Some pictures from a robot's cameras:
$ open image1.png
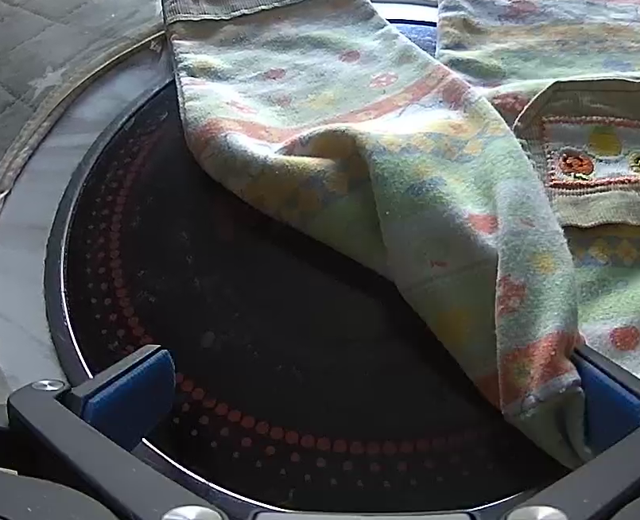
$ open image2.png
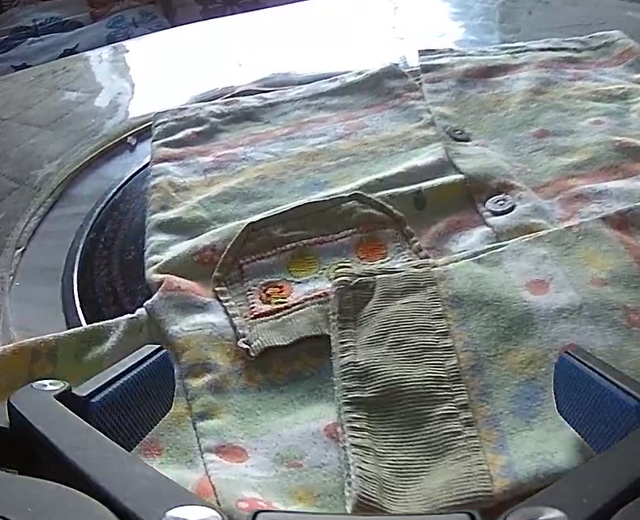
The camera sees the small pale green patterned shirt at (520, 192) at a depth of 25.4 cm.
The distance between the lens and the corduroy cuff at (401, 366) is 18.1 cm.
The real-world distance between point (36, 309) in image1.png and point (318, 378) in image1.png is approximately 9.9 cm.
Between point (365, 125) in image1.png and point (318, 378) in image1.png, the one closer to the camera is point (318, 378) in image1.png.
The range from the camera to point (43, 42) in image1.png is 29.4 cm.
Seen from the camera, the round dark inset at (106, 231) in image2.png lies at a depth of 28.4 cm.
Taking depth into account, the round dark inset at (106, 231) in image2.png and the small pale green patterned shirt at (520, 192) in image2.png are 20.0 cm apart.
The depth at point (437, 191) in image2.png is 26.4 cm.
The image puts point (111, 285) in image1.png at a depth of 19.0 cm.
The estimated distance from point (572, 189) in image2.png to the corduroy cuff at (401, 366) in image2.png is 13.6 cm.
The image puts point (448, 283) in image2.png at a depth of 20.5 cm.
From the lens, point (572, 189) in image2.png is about 25.6 cm away.
